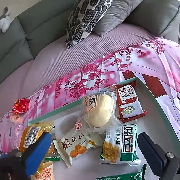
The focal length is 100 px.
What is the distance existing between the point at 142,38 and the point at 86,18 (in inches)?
9.80

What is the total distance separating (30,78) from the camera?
1.539 ft

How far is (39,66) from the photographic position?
49.6 centimetres

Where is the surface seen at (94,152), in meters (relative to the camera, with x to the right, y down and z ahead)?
(0.008, 0.109, 0.161)

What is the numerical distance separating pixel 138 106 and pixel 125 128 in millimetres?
47

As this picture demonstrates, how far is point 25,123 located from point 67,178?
0.755 ft

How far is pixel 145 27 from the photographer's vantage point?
1.250 feet

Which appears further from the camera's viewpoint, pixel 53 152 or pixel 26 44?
pixel 26 44

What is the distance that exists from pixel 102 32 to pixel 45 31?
575mm

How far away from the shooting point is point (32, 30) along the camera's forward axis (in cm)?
72.9

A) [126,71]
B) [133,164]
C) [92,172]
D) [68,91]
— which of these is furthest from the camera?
[68,91]

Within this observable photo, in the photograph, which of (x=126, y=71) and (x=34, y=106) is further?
(x=34, y=106)

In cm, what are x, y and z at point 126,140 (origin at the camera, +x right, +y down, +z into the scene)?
(5.2, 7.2, 13.1)

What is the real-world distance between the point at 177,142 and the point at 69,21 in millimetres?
612

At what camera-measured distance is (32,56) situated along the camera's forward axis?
831 millimetres

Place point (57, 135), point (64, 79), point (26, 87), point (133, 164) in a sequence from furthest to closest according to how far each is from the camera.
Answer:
point (26, 87) → point (64, 79) → point (57, 135) → point (133, 164)

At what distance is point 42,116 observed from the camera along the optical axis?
23.0 cm

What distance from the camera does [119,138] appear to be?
138mm

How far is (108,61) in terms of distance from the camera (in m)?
0.310

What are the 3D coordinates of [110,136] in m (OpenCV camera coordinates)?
(0.032, 0.070, 0.145)

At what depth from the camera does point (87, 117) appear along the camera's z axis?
0.515ft

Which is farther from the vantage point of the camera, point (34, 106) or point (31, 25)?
point (31, 25)

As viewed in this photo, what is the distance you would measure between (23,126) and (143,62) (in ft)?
1.327
